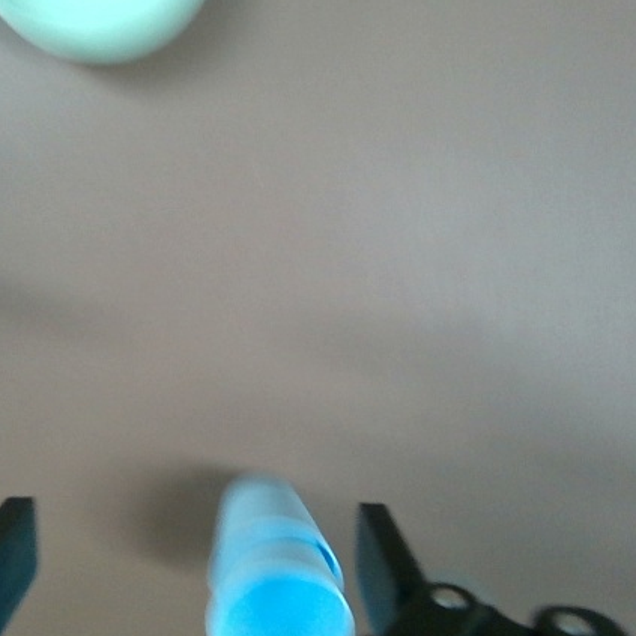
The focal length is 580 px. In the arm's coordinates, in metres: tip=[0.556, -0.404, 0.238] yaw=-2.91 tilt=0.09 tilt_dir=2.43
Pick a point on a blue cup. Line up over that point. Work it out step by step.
Blue cup: pixel (293, 573)
Going straight down, the gripper lands at: (199, 350)
Gap right in the picture ≈ 0.044 m
Gap up in the picture ≈ -0.083 m
Picture right, in the arm's axes = (cos(yaw), sin(yaw)) = (cos(-2.91), sin(-2.91)) = (-0.973, -0.230)
Picture up, in the arm's axes = (-sin(yaw), cos(yaw)) = (0.230, -0.973)
Move = gap right * picture right + gap up * picture up = 0.044 * (-0.973, -0.230) + (-0.083) * (0.230, -0.973) = (-0.062, 0.071) m
New position = tip + move = (0.556, -0.404) + (-0.062, 0.071) = (0.494, -0.333) m
Distance to move = sqrt((-0.062)^2 + 0.071^2) = 0.094 m
Already lined up (within 0.02 m)? 0.094 >= 0.02, so no
